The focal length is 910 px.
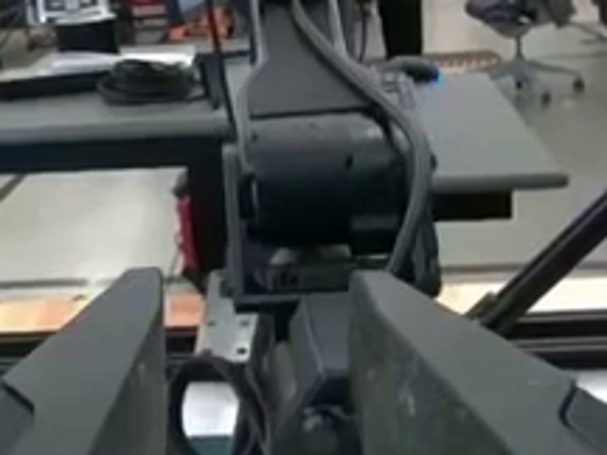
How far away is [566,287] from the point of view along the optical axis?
91.2cm

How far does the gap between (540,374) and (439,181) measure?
0.989 meters

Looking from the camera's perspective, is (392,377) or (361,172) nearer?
(392,377)

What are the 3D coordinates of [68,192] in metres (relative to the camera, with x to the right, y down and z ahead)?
(-1.042, -0.154, 3.948)

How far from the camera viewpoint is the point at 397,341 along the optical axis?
0.294 ft

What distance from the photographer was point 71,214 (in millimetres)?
3676

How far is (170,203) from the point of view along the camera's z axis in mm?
3767

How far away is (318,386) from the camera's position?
1.012 ft

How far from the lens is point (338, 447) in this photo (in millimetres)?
318

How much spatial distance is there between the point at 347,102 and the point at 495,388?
313 millimetres

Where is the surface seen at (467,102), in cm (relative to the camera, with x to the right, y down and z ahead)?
(24.2, -18.9, 140.0)

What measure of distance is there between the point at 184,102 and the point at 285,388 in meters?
0.863

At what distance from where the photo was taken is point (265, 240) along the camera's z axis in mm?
372

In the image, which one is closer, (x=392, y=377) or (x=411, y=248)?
(x=392, y=377)

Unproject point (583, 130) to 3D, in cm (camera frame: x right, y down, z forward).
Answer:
(116.9, -41.9, 403.0)

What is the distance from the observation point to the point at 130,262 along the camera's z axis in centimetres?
320.9

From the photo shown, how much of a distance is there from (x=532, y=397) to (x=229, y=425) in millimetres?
656

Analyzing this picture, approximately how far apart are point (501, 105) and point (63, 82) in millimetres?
637

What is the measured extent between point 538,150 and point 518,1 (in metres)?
3.984

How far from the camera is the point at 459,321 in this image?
0.307ft
